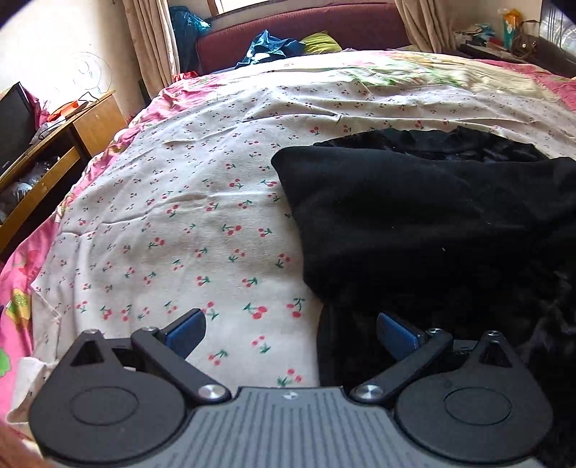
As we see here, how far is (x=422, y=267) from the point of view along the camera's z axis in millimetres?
166

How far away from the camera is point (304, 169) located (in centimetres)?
22.7

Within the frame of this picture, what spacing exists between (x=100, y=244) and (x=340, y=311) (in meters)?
0.286

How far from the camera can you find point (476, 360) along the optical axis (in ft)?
0.216

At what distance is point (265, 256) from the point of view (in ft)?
0.706

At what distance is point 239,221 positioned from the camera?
24.2 cm

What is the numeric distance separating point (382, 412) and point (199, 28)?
239.7 cm

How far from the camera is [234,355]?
0.157 m

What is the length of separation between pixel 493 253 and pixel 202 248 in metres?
0.240

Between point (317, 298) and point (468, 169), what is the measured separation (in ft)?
0.628

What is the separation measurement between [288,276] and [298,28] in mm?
2029

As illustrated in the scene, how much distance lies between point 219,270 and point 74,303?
0.175 meters

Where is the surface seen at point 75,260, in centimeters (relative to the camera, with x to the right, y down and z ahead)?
(-28.2, 1.3, 27.0)

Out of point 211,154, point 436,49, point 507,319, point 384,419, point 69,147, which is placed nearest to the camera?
point 384,419

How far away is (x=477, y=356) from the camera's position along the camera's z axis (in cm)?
6.8

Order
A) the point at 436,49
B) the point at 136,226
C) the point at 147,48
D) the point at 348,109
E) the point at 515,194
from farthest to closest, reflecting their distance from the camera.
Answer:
the point at 147,48 > the point at 436,49 > the point at 348,109 > the point at 136,226 > the point at 515,194

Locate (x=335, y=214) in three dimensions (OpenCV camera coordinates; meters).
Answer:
(0.033, -0.026, 0.191)

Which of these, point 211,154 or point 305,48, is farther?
point 305,48

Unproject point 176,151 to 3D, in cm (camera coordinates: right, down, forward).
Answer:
(-18.7, -16.3, 39.3)

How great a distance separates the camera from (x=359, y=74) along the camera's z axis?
0.532 m

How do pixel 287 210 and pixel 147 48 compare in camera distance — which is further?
pixel 147 48

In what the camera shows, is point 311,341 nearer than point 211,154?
Yes

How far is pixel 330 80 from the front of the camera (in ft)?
1.562
